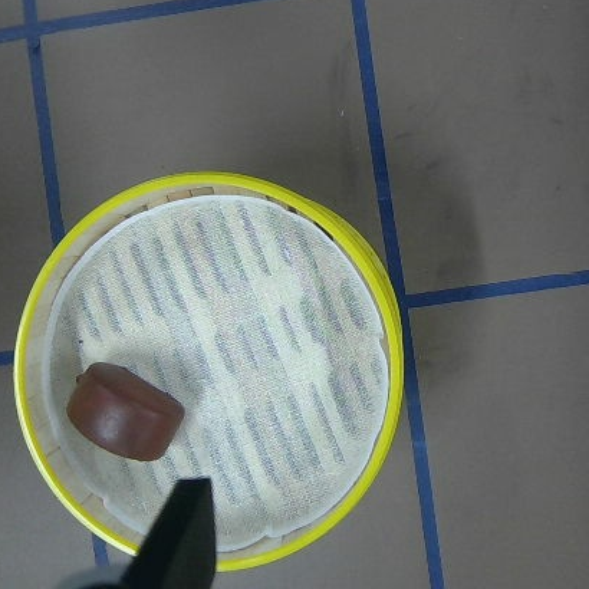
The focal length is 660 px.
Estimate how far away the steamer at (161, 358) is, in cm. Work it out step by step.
Real size ≈ 21.8 cm
Edges: (19, 329), (401, 408)
Apparent size = √((401 − 19)² + (408 − 329)²) = 390 px
Depth = focal length × real size / apparent size = 660 × 21.8 / 390 = 36.9 cm
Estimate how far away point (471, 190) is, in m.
0.481
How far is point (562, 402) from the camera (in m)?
0.479
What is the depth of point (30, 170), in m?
0.493
